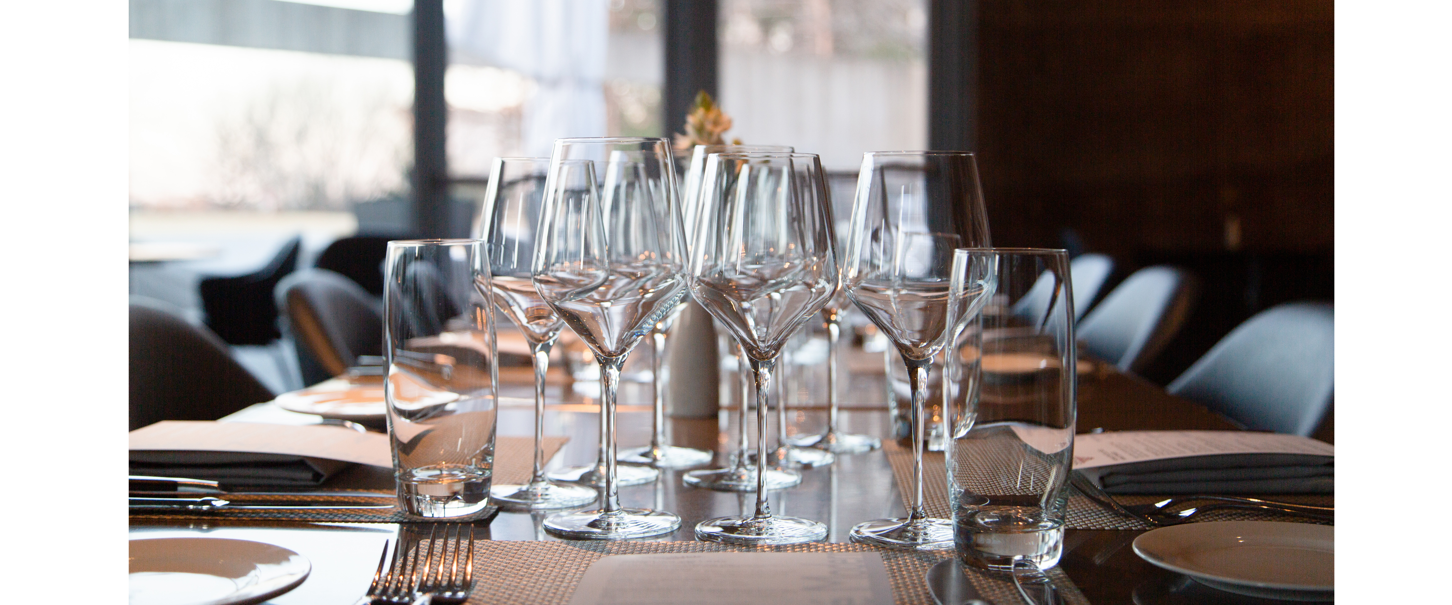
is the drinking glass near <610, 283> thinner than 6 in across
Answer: yes
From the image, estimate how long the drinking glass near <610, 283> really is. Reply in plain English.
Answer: At its longest, the drinking glass near <610, 283> measures roughly 8.6 in.
